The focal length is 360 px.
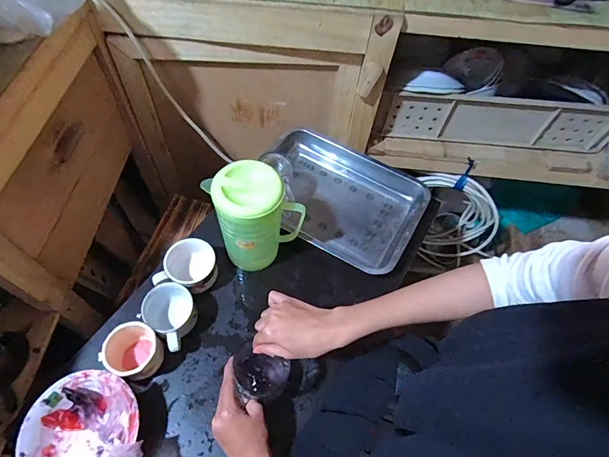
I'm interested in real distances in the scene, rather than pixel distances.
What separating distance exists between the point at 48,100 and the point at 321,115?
1.826ft

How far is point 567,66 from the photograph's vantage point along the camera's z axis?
39.95 inches

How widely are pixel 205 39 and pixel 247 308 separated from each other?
0.53 meters

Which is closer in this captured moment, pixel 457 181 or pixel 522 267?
pixel 522 267

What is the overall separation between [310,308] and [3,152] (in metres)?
0.50

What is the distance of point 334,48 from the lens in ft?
2.34

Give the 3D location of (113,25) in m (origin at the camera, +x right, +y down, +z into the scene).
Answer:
(-0.378, -0.401, 0.696)

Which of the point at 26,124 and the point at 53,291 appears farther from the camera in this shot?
the point at 53,291

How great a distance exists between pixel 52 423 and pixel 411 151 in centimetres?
90.7

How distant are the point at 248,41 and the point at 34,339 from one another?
26.84 inches

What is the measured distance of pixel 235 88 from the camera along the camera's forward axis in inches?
32.52

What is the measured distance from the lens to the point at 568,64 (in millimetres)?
1004

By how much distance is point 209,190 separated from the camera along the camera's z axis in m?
0.56

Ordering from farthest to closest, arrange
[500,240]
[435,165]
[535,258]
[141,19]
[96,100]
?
[500,240] → [435,165] → [96,100] → [141,19] → [535,258]

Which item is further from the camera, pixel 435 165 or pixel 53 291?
pixel 435 165

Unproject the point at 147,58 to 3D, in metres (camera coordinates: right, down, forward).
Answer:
(-0.330, -0.357, 0.744)

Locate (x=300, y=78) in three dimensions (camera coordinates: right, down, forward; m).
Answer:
(-0.010, -0.328, 0.796)

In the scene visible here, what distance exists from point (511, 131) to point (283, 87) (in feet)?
1.94

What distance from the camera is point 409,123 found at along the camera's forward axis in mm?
943

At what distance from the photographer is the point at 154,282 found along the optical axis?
0.61m

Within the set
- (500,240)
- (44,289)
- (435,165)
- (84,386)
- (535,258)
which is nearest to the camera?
(535,258)

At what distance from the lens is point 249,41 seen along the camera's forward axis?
718 mm

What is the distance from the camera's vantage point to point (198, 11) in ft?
2.21
